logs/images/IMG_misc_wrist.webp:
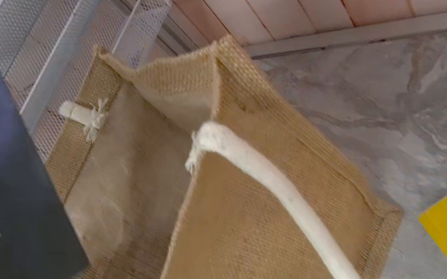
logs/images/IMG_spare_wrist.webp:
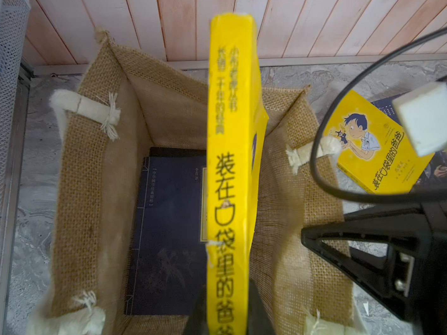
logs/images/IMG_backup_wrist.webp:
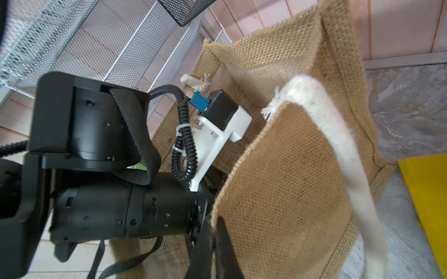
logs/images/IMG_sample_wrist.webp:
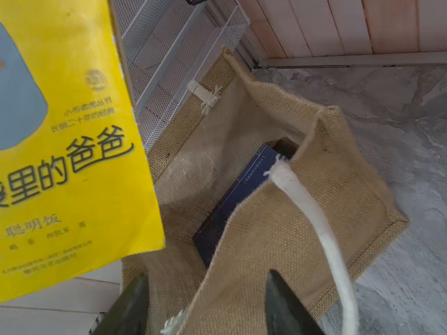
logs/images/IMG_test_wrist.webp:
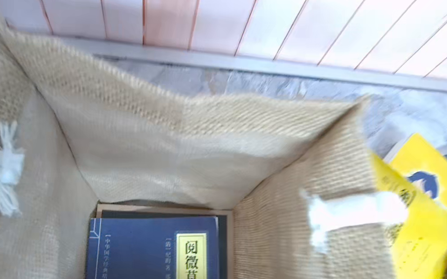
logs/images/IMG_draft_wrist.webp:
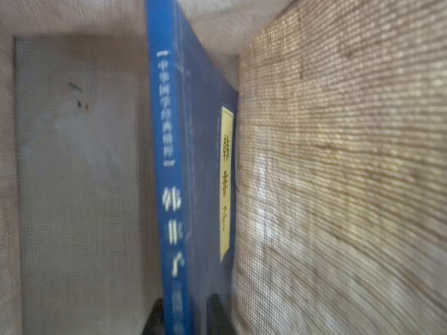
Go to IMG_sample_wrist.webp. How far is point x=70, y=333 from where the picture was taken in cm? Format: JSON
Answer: {"answer_cm": 56.0}
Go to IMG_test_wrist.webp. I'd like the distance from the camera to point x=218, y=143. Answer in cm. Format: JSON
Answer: {"answer_cm": 16.4}
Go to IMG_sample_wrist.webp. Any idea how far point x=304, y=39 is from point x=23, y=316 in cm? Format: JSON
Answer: {"answer_cm": 81.1}
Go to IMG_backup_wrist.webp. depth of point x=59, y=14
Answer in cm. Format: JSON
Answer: {"answer_cm": 26.6}
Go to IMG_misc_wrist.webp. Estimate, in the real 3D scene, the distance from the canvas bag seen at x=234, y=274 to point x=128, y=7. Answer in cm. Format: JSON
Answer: {"answer_cm": 44.5}
